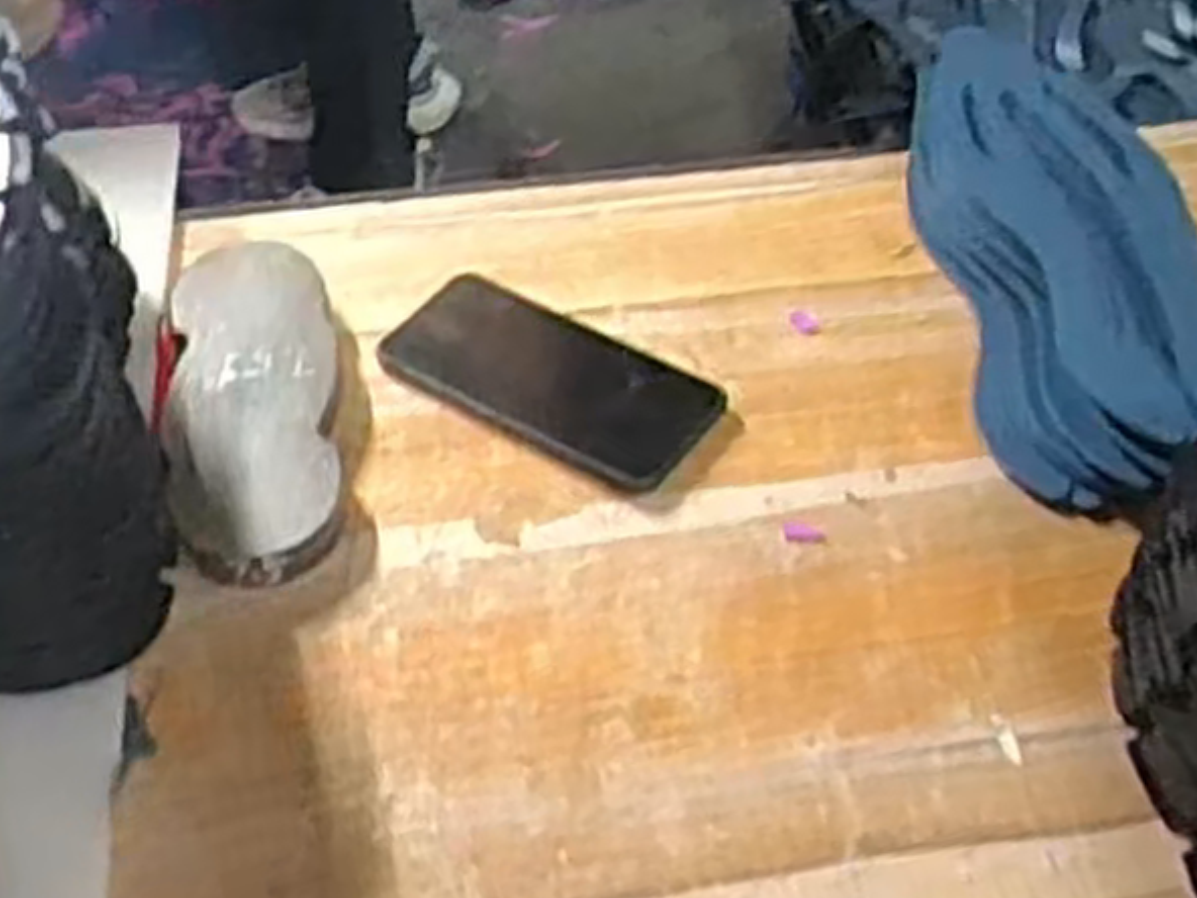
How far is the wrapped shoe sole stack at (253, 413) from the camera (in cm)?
71.0
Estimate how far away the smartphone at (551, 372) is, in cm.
73.3
